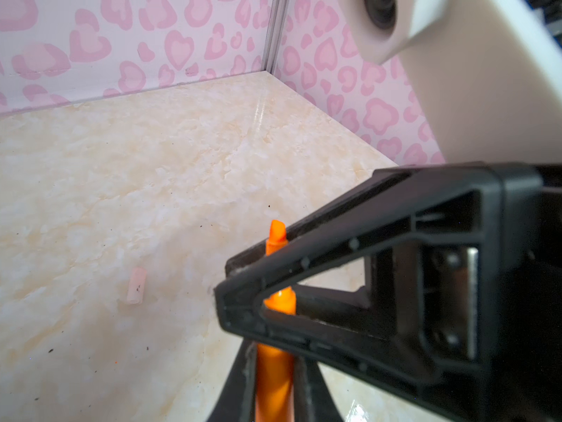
**What's the camera's distance to the table at pixel (x=91, y=183)? Tell me briefly.**
Approximately 32.5 cm.

**Give me the direct distance from the point at (x=63, y=191) to the point at (x=192, y=287). Tell me briefly.**
The distance is about 21.7 cm.

**Distance of the point at (x=317, y=113) from the lens? Tell me briefly.**
Looks like 63.6 cm.

**Range to the pen cap at pixel (x=137, y=285)? Tell me briefly.**
The camera is 26.2 cm from the pen cap at pixel (x=137, y=285).

**How far would I have to move to get from the pen cap at pixel (x=137, y=285) to the table at pixel (x=91, y=183) in a straight line? Tell me briefly.**
Close to 16.9 cm.

**Order the point at (x=63, y=191) and the point at (x=406, y=157) by distance to the camera: which is closest? Tell me briefly.**
Pretty sure it's the point at (x=63, y=191).

